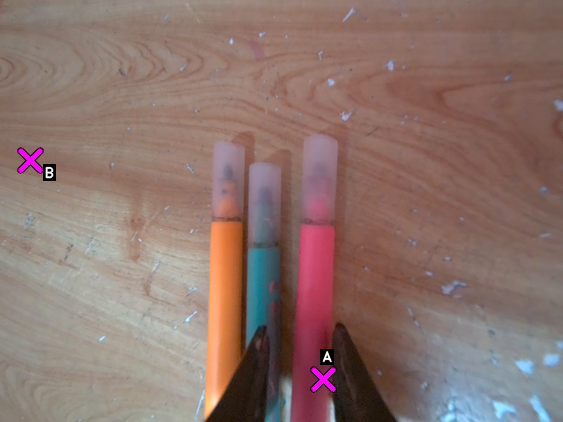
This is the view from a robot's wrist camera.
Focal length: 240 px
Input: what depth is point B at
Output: Approx. 7.4 inches.
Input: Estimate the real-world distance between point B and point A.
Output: Approx. 9.7 inches.
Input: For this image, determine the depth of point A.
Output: Approx. 3.8 inches.
